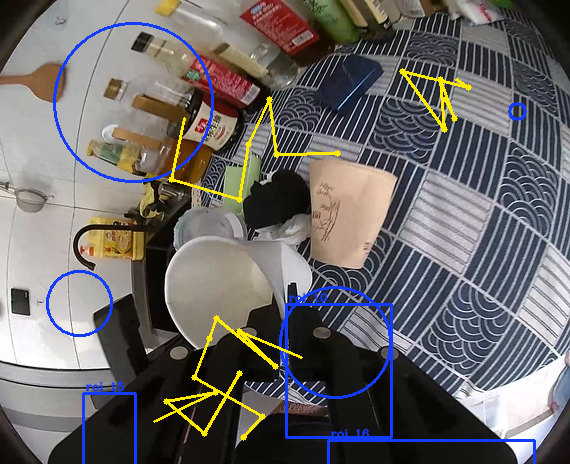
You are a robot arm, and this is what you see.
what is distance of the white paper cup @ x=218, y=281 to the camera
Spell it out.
six inches
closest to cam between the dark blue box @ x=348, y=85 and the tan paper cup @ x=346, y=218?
the tan paper cup
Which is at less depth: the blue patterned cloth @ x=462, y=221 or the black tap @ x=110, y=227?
the blue patterned cloth
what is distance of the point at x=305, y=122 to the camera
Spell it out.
eleven inches
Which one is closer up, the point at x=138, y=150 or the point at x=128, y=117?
the point at x=128, y=117
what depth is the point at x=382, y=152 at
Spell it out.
eight inches
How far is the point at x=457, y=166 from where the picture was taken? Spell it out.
six inches
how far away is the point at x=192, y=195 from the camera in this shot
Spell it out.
eighteen inches
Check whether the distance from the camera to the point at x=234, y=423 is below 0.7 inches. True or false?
false
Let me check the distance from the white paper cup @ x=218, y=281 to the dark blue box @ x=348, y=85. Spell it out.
ten inches
